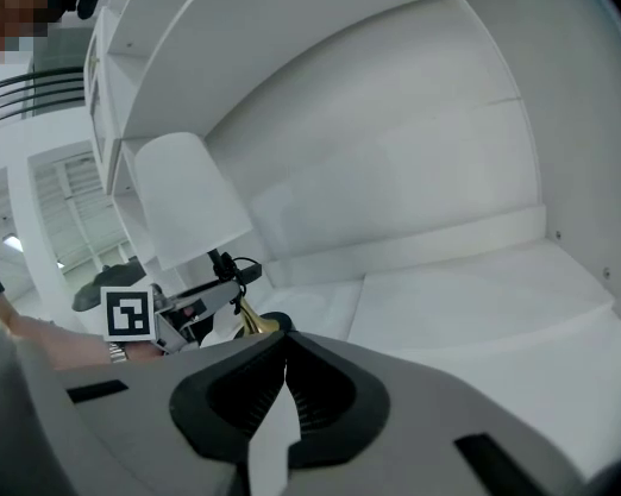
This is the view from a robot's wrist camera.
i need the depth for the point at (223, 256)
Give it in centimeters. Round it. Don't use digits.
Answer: twenty-eight centimetres
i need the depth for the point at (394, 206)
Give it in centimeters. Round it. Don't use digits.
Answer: thirty-four centimetres
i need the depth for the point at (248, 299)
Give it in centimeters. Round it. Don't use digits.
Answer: forty-five centimetres
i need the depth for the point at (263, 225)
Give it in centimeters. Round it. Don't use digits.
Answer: fifty centimetres
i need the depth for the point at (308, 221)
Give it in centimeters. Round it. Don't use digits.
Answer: forty-four centimetres
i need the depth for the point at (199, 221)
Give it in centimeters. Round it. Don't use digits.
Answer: nineteen centimetres
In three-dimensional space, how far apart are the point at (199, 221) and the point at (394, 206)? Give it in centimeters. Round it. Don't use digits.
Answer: thirty-four centimetres
